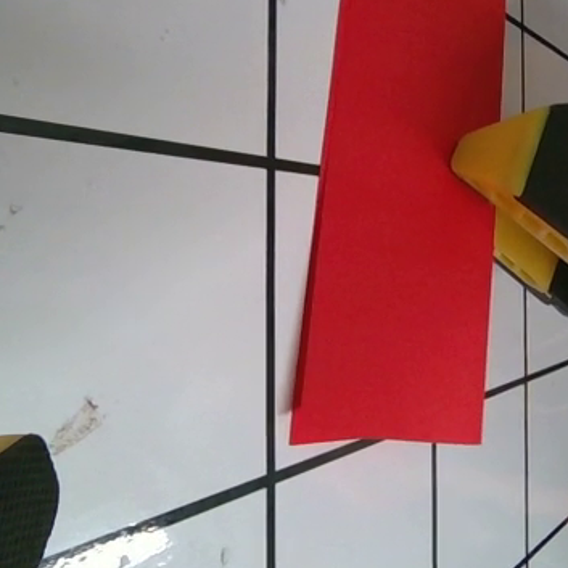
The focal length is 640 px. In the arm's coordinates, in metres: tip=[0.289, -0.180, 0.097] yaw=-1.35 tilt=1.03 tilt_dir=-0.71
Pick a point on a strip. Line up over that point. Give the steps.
Strip: pixel (404, 214)
Where the gripper would land: (53, 398)
Offset right in the picture: about 0.135 m
Offset up in the picture: about 0.055 m
Picture right, in the arm's axes = (cos(yaw), sin(yaw)) = (cos(-1.35), sin(-1.35)) = (0.219, -0.976)
Picture up, in the arm's axes = (-sin(yaw), cos(yaw)) = (0.976, 0.219)
Move = offset right * picture right + offset up * picture up = 0.135 * (0.219, -0.976) + 0.055 * (0.976, 0.219) = (0.083, -0.120) m
Goal = tip + move = (0.289, -0.180) + (0.083, -0.120) = (0.372, -0.300) m
Length of the move = sqrt(0.083^2 + (-0.120)^2) = 0.146 m
Lined up before the move (within 0.02 m)? 0.146 >= 0.02, so no
